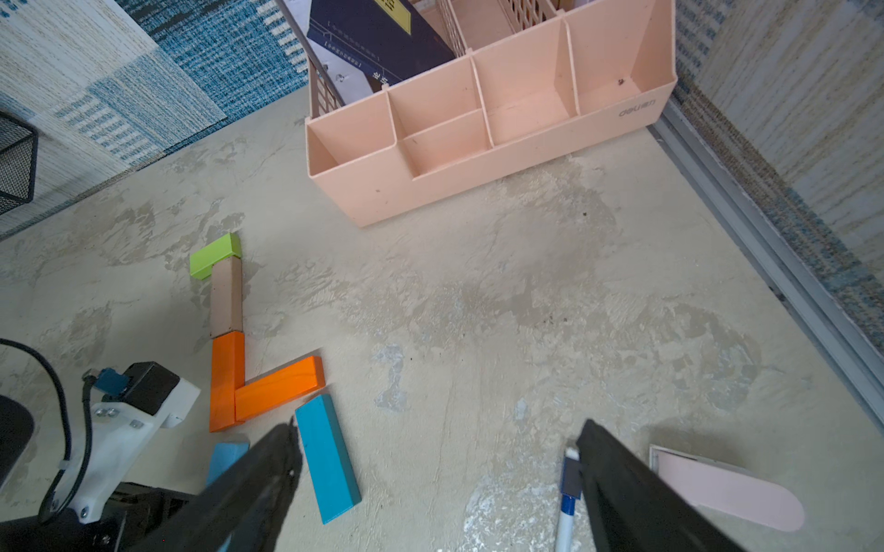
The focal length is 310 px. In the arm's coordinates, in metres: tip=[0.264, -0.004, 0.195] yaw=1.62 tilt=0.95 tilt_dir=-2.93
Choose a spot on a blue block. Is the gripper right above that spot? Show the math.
Blue block: at (336, 489)
Where the gripper would land: (488, 445)
Gap right in the image ≈ -0.125 m
Gap up in the image ≈ -0.031 m
Image right, in the arm's axes = (cos(yaw), sin(yaw)) = (cos(1.62), sin(1.62)) = (-0.049, 0.999)
Image up, in the arm's axes = (-sin(yaw), cos(yaw)) = (-0.999, -0.049)
Move = gap right × image right + gap up × image up = -0.125 × (-0.049, 0.999) + (-0.031) × (-0.999, -0.049) = (0.037, -0.123) m
Goal = tip + move = (0.264, -0.004) + (0.037, -0.123) = (0.301, -0.127) m
Distance to move = √(0.037² + (-0.123)²) = 0.128 m
Lined up (within 0.02 m)? 0.128 ≥ 0.02, so no
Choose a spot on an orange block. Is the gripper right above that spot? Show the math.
Orange block: at (299, 378)
Where the gripper would land: (488, 445)
Gap right in the image ≈ -0.176 m
Gap up in the image ≈ 0.053 m
Image right, in the arm's axes = (cos(yaw), sin(yaw)) = (cos(1.62), sin(1.62)) = (-0.049, 0.999)
Image up, in the arm's axes = (-sin(yaw), cos(yaw)) = (-0.999, -0.049)
Move = gap right × image right + gap up × image up = -0.176 × (-0.049, 0.999) + 0.053 × (-0.999, -0.049) = (-0.044, -0.178) m
Goal = tip + move = (0.264, -0.004) + (-0.044, -0.178) = (0.220, -0.182) m
Distance to move = √((-0.044)² + (-0.178)²) = 0.183 m
Lined up (within 0.02 m)? 0.183 ≥ 0.02, so no
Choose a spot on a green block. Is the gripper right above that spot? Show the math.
Green block: at (225, 248)
Where the gripper would land: (488, 445)
Gap right in the image ≈ -0.306 m
Gap up in the image ≈ 0.200 m
Image right, in the arm's axes = (cos(yaw), sin(yaw)) = (cos(1.62), sin(1.62)) = (-0.049, 0.999)
Image up, in the arm's axes = (-sin(yaw), cos(yaw)) = (-0.999, -0.049)
Move = gap right × image right + gap up × image up = -0.306 × (-0.049, 0.999) + 0.200 × (-0.999, -0.049) = (-0.185, -0.315) m
Goal = tip + move = (0.264, -0.004) + (-0.185, -0.315) = (0.079, -0.319) m
Distance to move = √((-0.185)² + (-0.315)²) = 0.365 m
Lined up (within 0.02 m)? 0.365 ≥ 0.02, so no
